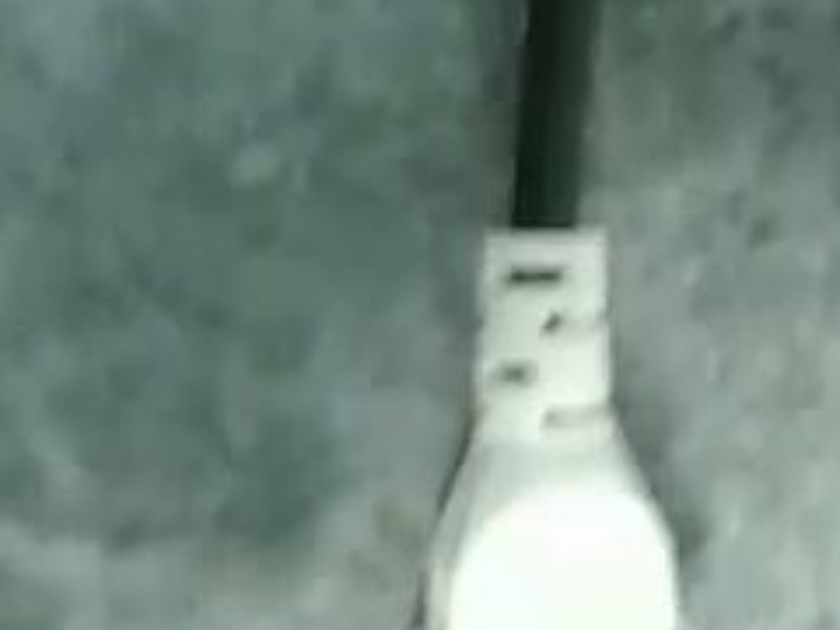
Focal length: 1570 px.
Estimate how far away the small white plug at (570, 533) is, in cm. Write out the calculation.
True span ≈ 2.1 cm
Edge pixels: (429, 569), (660, 511)
Apparent span = √((660 − 429)² + (569 − 511)²) = 238 px
Distance = focal length × true span ÷ apparent span = 1570 × 2.1 ÷ 238 = 13.9 cm
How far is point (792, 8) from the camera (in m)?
0.132
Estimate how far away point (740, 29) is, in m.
0.131
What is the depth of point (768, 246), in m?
0.137
